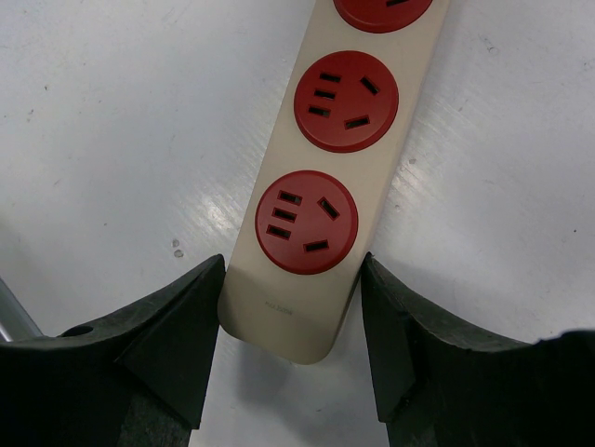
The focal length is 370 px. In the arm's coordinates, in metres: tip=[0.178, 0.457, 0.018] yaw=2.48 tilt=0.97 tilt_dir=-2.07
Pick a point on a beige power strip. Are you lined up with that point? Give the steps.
Beige power strip: pixel (282, 311)
Where the gripper would land if it went straight down: (292, 267)
Error right in the picture ≈ 0.002 m
Error up in the picture ≈ -0.015 m
Picture right, in the arm's axes = (cos(yaw), sin(yaw)) = (cos(2.48), sin(2.48)) = (-0.789, 0.614)
Picture up, in the arm's axes = (-sin(yaw), cos(yaw)) = (-0.614, -0.789)
Move = error right · picture right + error up · picture up = 0.002 · (-0.789, 0.614) + (-0.015) · (-0.614, -0.789) = (0.008, 0.013) m
New position = tip + move = (0.178, 0.457) + (0.008, 0.013) = (0.186, 0.470) m
Length of the move = √(0.008² + 0.013²) = 0.015 m
Lined up (within 0.02 m)? 0.015 < 0.02, so yes
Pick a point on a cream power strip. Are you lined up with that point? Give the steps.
Cream power strip: pixel (344, 120)
Where the gripper would land if it went straight down: (292, 267)
Error right in the picture ≈ 0.025 m
Error up in the picture ≈ 0.051 m
Picture right, in the arm's axes = (cos(yaw), sin(yaw)) = (cos(2.48), sin(2.48)) = (-0.789, 0.614)
Picture up, in the arm's axes = (-sin(yaw), cos(yaw)) = (-0.614, -0.789)
Move = error right · picture right + error up · picture up = 0.025 · (-0.789, 0.614) + 0.051 · (-0.614, -0.789) = (-0.051, -0.025) m
New position = tip + move = (0.178, 0.457) + (-0.051, -0.025) = (0.127, 0.432) m
Length of the move = √((-0.051)² + (-0.025)²) = 0.057 m
Lined up (within 0.02 m)? 0.057 ≥ 0.02, so no
